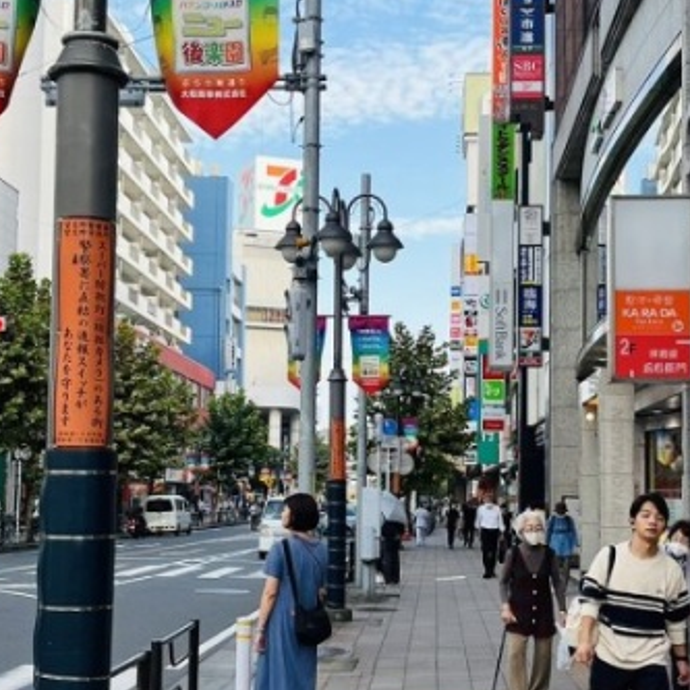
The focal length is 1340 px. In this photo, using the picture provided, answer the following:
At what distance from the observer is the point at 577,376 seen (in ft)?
93.5

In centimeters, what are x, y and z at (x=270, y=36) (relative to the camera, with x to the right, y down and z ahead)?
(-33, -137, 597)

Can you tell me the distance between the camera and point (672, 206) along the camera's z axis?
13.6 meters

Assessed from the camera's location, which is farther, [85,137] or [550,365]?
[550,365]

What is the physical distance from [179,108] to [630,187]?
632 inches

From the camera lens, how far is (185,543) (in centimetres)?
4604

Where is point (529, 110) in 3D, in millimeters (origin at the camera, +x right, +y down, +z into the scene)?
(4142, -5255, 30275)

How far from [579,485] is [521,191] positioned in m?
10.5

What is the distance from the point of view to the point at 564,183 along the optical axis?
3063 cm

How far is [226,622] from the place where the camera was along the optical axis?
1909 centimetres

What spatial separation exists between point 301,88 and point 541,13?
495 inches

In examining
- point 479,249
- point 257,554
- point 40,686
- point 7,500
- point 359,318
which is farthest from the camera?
point 7,500

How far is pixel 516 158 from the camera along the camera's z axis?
3555cm

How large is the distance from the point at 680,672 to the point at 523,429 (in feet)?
81.9

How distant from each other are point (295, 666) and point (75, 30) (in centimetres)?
497

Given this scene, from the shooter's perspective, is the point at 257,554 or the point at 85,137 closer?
the point at 85,137

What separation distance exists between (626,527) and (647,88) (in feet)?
27.4

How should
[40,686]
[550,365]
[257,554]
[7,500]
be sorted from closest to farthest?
[40,686] → [550,365] → [257,554] → [7,500]

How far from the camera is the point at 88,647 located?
444cm

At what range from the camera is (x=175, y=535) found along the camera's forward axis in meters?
55.5

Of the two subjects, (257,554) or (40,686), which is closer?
(40,686)

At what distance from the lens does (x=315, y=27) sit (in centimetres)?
1745

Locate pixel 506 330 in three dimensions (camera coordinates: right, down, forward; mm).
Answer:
(3879, -344, 32210)
